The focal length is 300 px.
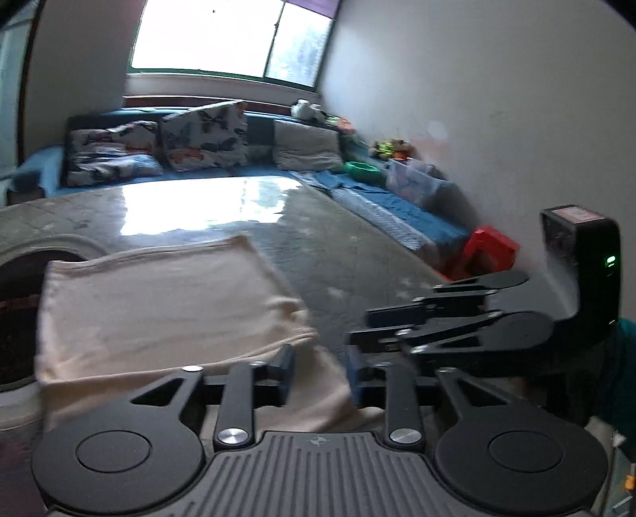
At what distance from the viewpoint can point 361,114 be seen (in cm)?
252.0

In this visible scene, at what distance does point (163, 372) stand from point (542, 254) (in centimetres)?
208.7

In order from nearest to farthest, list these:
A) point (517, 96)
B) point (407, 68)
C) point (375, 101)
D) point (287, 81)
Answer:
point (517, 96) → point (407, 68) → point (375, 101) → point (287, 81)

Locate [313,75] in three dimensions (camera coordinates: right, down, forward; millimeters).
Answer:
(-78, -2325, 2783)

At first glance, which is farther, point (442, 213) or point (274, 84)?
point (274, 84)

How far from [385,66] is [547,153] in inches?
64.60

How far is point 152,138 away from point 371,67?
206.9cm

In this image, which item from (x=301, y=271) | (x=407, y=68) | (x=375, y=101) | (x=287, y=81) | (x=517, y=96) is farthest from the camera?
(x=287, y=81)

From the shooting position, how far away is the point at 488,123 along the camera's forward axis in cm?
162.6

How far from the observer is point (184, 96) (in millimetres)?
1893

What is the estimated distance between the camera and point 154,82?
6.029 ft

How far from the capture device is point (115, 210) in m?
0.409

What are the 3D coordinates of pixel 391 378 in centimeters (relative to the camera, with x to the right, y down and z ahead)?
(2.5, 3.5, 9.9)

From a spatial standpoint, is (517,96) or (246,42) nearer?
(517,96)

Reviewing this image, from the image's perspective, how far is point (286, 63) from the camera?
8.317ft

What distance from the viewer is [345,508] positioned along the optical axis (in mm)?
41

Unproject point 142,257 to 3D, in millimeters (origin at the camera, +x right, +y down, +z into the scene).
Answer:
(-223, -29, 322)

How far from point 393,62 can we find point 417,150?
90.6 cm

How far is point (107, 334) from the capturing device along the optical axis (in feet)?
0.714

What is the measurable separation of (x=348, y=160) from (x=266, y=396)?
8.731 ft

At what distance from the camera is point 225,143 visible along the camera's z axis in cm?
181.4

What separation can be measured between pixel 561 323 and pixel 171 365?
28.1 cm

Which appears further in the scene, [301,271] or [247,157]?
[247,157]
